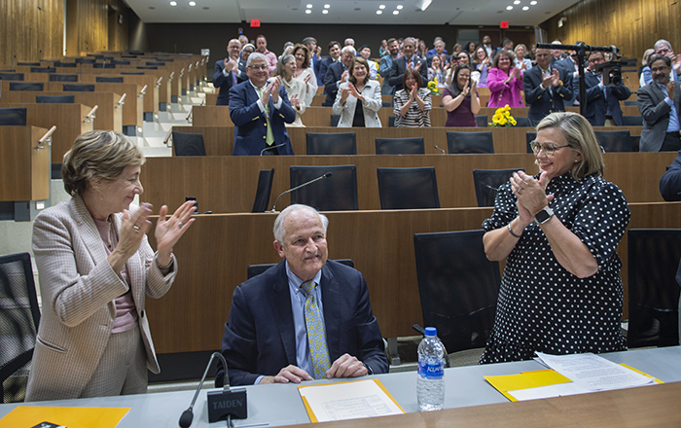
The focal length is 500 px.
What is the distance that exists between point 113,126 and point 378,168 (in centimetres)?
346

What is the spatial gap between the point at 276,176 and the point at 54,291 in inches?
80.1

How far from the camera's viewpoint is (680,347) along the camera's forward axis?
1.36 metres

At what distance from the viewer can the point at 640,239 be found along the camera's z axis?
1786 mm

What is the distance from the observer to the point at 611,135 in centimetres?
402

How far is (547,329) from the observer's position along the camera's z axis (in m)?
1.40

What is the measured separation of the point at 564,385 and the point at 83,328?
3.73 ft

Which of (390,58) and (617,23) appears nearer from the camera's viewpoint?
(390,58)

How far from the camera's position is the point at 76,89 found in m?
5.80

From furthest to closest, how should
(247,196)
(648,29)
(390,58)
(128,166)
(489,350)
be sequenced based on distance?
1. (648,29)
2. (390,58)
3. (247,196)
4. (489,350)
5. (128,166)

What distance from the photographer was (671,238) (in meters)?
1.78

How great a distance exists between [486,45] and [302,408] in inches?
401

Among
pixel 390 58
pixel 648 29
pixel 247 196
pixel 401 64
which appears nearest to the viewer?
pixel 247 196

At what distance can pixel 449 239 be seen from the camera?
5.95 feet

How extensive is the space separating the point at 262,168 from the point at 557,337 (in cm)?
214

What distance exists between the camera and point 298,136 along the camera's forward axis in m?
4.00

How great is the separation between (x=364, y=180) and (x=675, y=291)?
1888 mm

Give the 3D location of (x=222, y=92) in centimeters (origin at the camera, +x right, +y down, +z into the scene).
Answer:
(-126, -129, 528)

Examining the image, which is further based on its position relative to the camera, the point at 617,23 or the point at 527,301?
the point at 617,23

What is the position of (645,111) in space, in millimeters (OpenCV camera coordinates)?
(2416, -813, 3924)

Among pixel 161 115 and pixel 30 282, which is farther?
pixel 161 115

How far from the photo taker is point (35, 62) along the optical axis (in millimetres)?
8867

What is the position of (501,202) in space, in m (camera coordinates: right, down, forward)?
(0.51, -0.04, 1.58)
